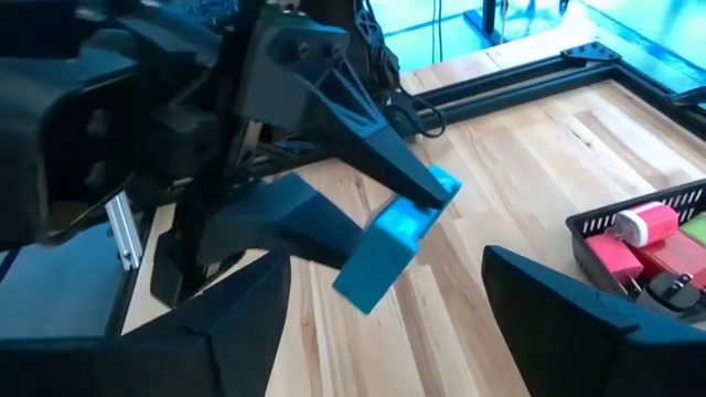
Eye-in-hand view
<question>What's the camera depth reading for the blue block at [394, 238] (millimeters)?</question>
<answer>108</answer>
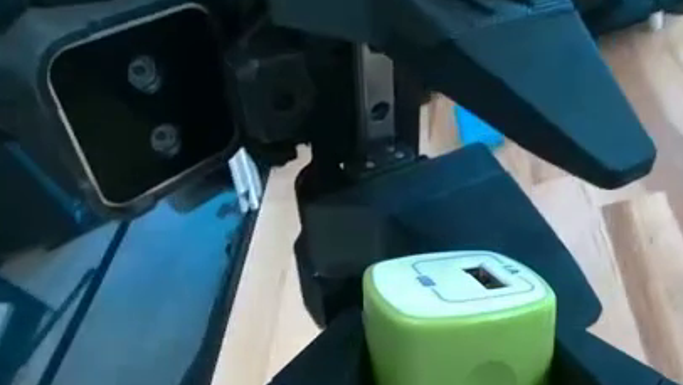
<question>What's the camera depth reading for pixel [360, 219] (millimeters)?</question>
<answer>138</answer>
